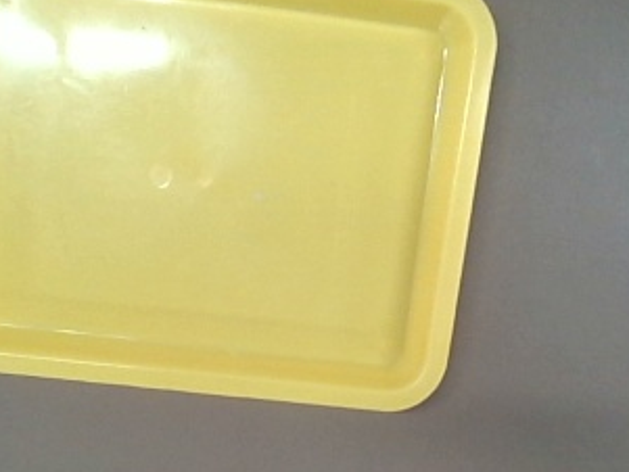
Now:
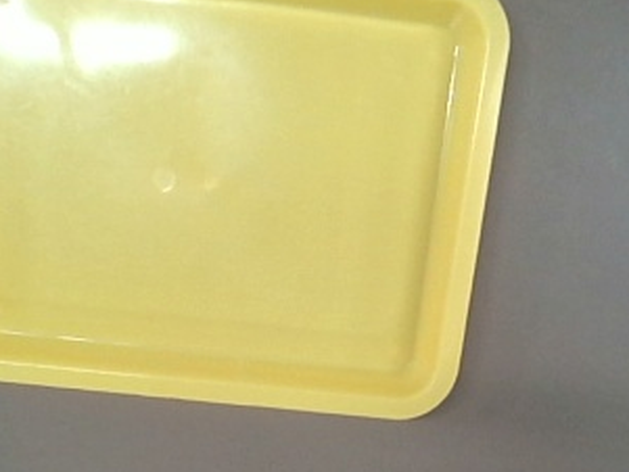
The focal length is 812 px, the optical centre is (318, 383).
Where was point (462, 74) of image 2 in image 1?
[451, 75]
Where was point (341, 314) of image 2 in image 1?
[333, 309]
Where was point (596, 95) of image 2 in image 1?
[581, 96]
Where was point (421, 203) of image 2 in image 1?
[410, 201]
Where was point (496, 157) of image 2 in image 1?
[484, 157]
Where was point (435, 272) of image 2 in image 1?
[425, 268]
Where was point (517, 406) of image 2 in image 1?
[504, 400]
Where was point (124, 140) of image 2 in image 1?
[121, 138]
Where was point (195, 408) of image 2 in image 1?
[189, 400]
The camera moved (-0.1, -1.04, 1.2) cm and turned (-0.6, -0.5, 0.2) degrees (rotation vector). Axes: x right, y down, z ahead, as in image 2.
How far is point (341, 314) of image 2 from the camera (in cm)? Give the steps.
In image 1: (333, 309)
Lens distortion: small
Without the rotation = (333, 309) rotated by (0.6, 0.5, -0.2) degrees = (340, 300)
Parallax in y = 300 - 314 = -14 px
Pixels from centre = 300 - 383 = -83 px
Depth = (focal length * move down - pixels from centre * move ahead) / parallax = (812 * (-1.04) - (-83) * 1.2) / (-14) = (-844.48 - (-99.6)) / (-14) = -744.88 / (-14) = 53.2 cm
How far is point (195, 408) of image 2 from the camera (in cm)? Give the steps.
In image 1: (189, 400)
Lens distortion: small
Without the rotation = (189, 400) rotated by (0.6, 0.5, -0.2) degrees = (196, 392)
Parallax in y = 392 - 408 = -16 px
Pixels from centre = 392 - 383 = 9 px
Depth = (focal length * move down - pixels from centre * move ahead) / parallax = (812 * (-1.04) - 9 * 1.2) / (-16) = (-844.48 - 10.8) / (-16) = -855.28 / (-16) = 53.5 cm
